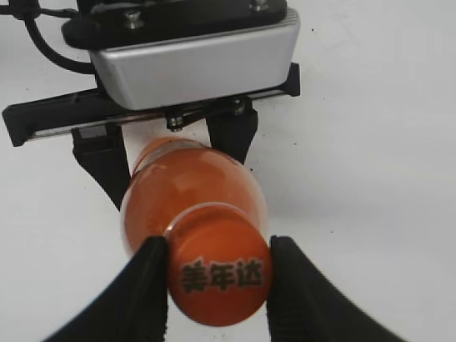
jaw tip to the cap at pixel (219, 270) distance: 1.4 cm
